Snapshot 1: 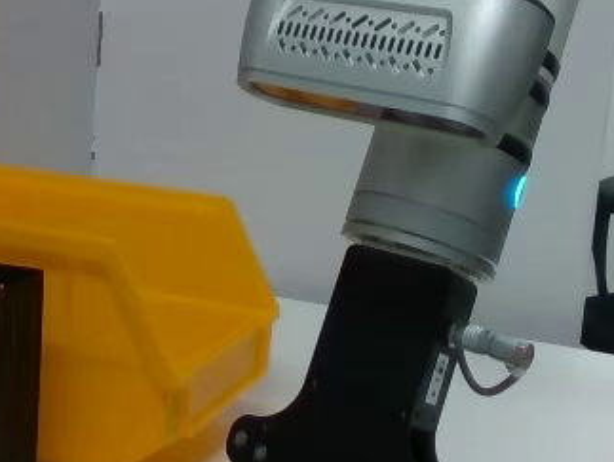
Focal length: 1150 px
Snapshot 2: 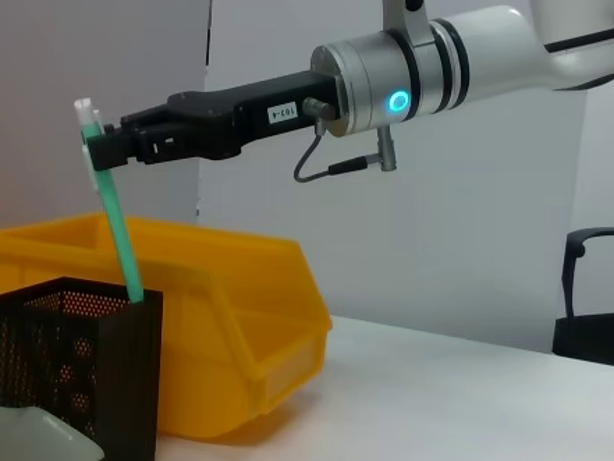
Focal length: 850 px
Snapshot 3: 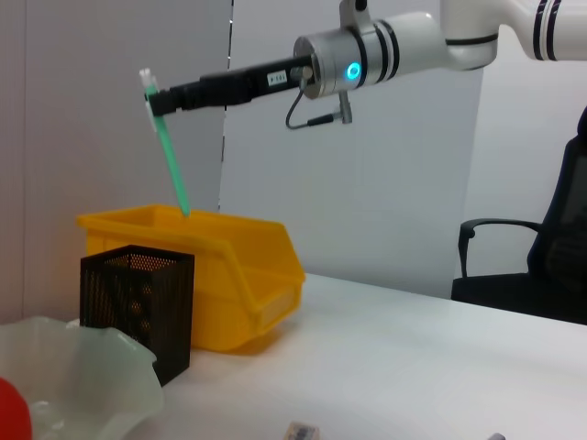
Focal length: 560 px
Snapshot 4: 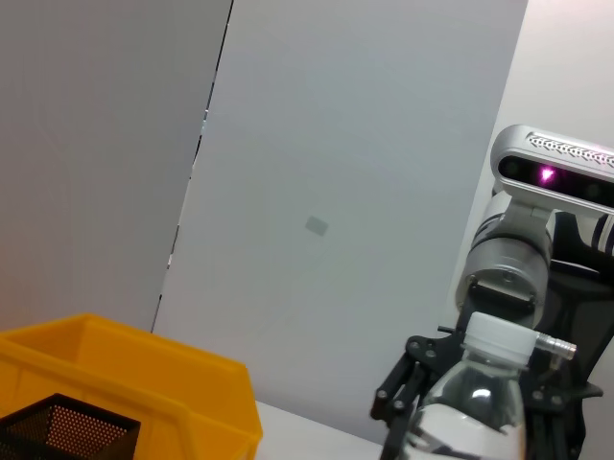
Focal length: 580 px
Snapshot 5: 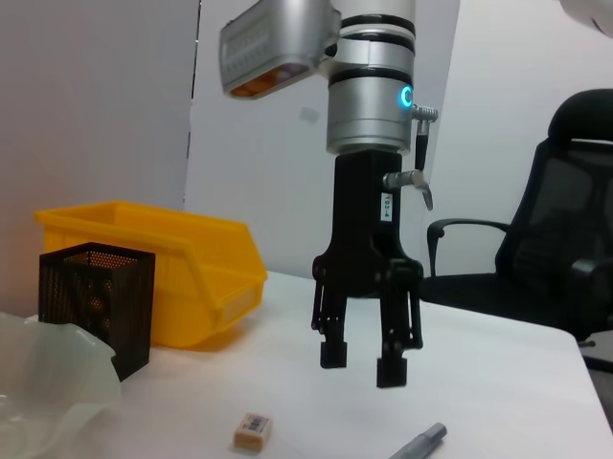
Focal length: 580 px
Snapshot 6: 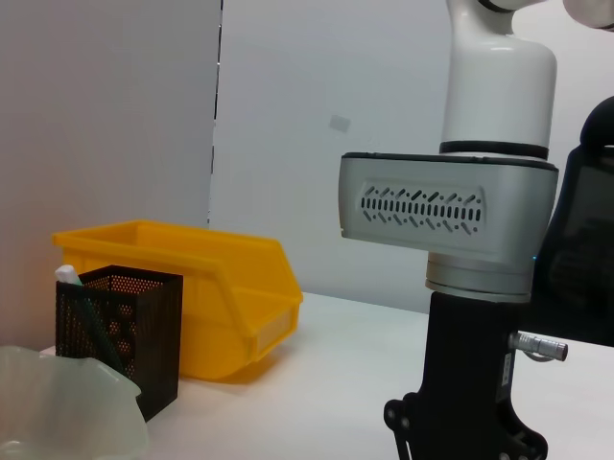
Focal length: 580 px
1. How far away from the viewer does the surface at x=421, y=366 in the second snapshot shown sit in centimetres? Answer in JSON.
{"answer_cm": 75.2}
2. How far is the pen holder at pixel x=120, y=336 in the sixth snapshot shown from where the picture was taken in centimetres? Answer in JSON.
{"answer_cm": 43.8}
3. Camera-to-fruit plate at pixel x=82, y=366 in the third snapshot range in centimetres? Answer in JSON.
{"answer_cm": 44.5}
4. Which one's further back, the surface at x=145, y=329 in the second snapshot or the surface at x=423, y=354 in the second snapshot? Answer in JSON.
{"answer": "surface at x=423, y=354 in the second snapshot"}
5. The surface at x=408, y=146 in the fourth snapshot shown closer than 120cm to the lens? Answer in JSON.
{"answer": true}
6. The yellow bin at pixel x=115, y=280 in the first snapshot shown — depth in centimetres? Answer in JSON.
{"answer_cm": 51.7}
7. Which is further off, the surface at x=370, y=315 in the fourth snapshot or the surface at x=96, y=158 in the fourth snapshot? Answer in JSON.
{"answer": "surface at x=370, y=315 in the fourth snapshot"}
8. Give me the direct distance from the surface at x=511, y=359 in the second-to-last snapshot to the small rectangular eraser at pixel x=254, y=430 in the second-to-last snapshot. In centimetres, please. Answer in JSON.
{"answer_cm": 37.6}
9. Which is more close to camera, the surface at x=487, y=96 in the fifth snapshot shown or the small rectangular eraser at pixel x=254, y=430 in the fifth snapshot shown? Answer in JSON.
{"answer": "small rectangular eraser at pixel x=254, y=430 in the fifth snapshot shown"}
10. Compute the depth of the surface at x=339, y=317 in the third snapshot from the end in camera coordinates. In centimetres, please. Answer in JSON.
{"answer_cm": 82.9}
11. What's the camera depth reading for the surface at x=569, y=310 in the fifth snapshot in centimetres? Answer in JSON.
{"answer_cm": 172.6}
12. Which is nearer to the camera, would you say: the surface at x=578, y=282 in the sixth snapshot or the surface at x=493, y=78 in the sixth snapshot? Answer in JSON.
{"answer": "surface at x=493, y=78 in the sixth snapshot"}
